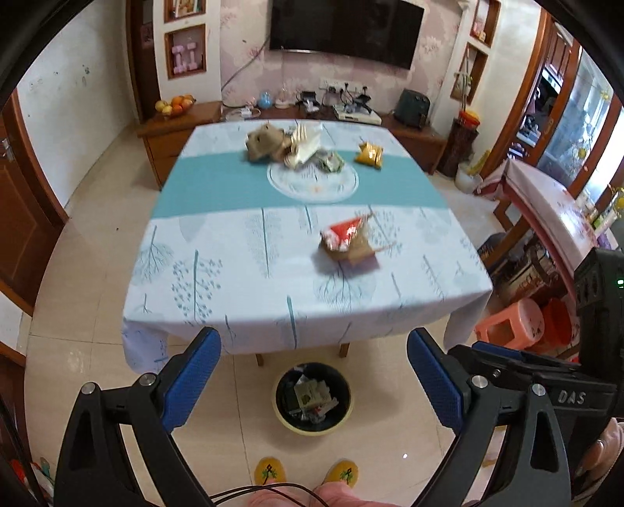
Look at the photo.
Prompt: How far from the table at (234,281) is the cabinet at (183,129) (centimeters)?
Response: Looks like 126 centimetres.

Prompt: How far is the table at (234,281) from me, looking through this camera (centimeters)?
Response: It's about 34 centimetres away.

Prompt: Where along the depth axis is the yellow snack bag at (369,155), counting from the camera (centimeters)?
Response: The camera is 54 centimetres from the yellow snack bag at (369,155).

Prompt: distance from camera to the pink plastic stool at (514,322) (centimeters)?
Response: Close to 79 centimetres.

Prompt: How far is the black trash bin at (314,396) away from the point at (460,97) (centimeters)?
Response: About 246 centimetres, straight-line.

